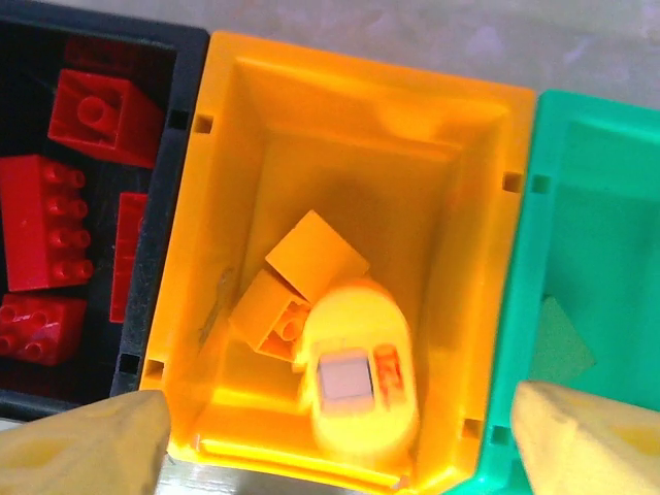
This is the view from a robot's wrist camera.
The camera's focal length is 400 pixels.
Compared with the green container located at <598, 206>, the jaws are further to the left in the image.
direction to move the green container located at <598, 206> to reach the orange-yellow container located at <310, 114>, left or right: left
Shifting the black container located at <176, 42> onto where the orange-yellow container located at <310, 114> is means going, along the camera's axes, 4.7 centimetres to the right, 1.4 centimetres down and 3.7 centimetres forward.
In distance from the camera, the green container located at <598, 206> compared with the black container located at <176, 42> is farther.
the on-screen vertical direction for getting the orange-yellow container located at <310, 114> to the green container located at <598, 206> is down
